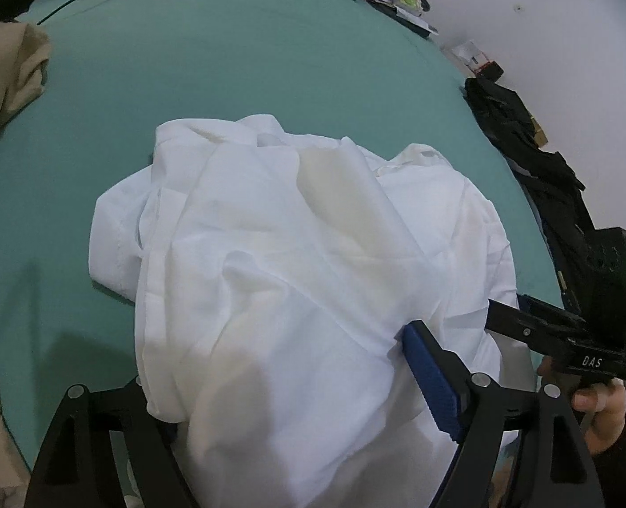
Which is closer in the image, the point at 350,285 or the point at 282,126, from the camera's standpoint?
the point at 350,285

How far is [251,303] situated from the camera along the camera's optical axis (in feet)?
0.258

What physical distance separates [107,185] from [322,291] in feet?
0.377

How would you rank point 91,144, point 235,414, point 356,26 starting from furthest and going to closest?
1. point 356,26
2. point 91,144
3. point 235,414

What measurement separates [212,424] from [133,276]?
0.065m

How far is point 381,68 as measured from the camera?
0.341m

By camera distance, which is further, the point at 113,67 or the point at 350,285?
the point at 113,67

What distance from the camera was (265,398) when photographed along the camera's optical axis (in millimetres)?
67

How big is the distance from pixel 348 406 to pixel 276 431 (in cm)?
2.7

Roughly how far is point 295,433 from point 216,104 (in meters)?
0.190

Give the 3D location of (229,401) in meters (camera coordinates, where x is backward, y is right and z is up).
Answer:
(-0.065, -0.023, -0.040)

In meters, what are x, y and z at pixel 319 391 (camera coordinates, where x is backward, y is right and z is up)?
(-0.079, 0.002, -0.043)

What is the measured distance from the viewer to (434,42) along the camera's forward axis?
979mm

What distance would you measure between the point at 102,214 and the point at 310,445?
0.383 ft

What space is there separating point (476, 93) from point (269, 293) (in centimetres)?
80.8

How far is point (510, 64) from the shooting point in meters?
1.348

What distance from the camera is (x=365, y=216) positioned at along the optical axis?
11.8 cm

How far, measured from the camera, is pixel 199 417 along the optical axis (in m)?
0.063

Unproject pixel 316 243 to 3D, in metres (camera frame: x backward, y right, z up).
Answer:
(-0.111, 0.001, 0.004)

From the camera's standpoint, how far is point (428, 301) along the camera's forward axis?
0.389 ft

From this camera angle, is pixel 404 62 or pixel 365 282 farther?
pixel 404 62

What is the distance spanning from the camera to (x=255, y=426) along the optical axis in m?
0.065

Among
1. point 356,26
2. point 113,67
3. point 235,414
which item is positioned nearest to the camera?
point 235,414
